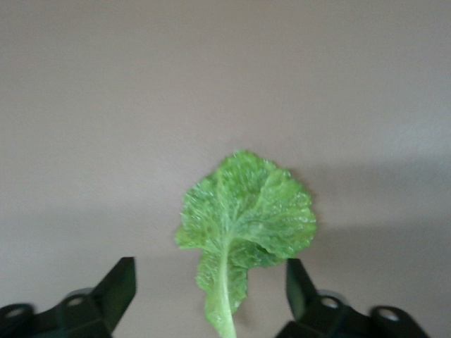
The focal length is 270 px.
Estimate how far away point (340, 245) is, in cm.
25.0
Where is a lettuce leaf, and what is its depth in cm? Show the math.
Location: (248, 215)
Edges: (197, 282), (286, 170)
Apparent size = sqrt((286 - 197)^2 + (282 - 170)^2) = 143 px
Real size ≈ 14.0 cm
Depth = focal length * real size / apparent size = 270 * 14.0 / 143 = 26.4 cm
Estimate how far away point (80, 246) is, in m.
0.298
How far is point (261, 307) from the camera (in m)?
0.262
